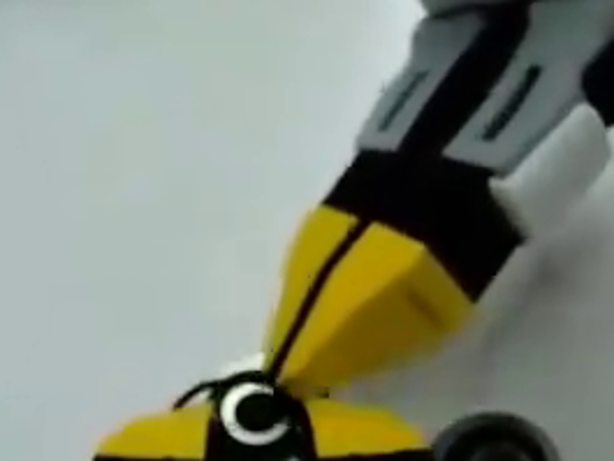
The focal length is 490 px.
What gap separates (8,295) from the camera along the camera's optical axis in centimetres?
17.4

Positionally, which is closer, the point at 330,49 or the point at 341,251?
the point at 341,251

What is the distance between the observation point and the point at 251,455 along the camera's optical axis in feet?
0.389

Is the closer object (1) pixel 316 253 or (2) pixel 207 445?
(2) pixel 207 445

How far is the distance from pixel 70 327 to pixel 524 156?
0.521 ft

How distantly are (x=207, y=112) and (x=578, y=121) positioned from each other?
0.734 feet

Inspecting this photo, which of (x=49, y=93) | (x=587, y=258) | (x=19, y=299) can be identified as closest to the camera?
(x=19, y=299)

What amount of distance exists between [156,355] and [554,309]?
0.150 m

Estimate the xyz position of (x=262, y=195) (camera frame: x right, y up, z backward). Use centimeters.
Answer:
(-2.0, 1.6, -22.4)

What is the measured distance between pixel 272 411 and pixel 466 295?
0.194 ft

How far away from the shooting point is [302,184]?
0.231 m

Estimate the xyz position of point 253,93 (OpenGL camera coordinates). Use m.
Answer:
(-0.032, 0.085, -0.297)

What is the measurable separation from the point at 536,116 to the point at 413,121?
43mm

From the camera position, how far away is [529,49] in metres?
0.117

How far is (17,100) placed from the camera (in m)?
0.301

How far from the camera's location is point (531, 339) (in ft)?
0.546

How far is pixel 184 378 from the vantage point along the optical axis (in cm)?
15.4

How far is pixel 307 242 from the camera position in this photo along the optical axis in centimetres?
14.0

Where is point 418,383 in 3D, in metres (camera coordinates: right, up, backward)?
(0.037, -0.051, -0.155)

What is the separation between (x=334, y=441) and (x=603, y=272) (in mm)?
157

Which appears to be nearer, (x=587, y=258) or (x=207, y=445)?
(x=207, y=445)

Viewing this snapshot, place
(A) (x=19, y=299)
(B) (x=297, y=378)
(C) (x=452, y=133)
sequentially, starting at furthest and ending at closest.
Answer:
(A) (x=19, y=299)
(C) (x=452, y=133)
(B) (x=297, y=378)

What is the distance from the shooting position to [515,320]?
0.173 metres
